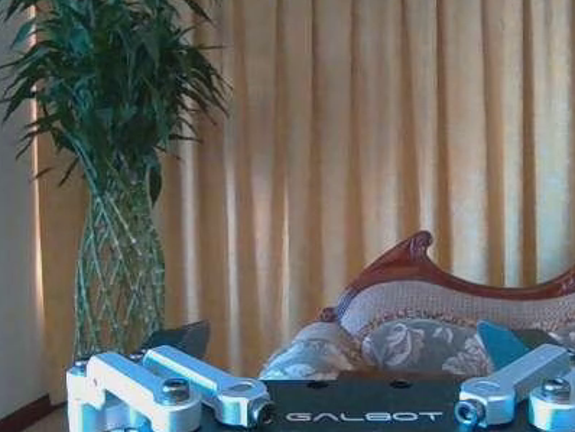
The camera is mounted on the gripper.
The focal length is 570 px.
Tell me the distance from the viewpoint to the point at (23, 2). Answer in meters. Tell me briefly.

Maybe 1.98 meters.

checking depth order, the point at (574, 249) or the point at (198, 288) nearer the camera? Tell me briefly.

The point at (574, 249) is nearer.

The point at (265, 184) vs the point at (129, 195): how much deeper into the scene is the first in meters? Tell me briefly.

About 0.58 meters further away.

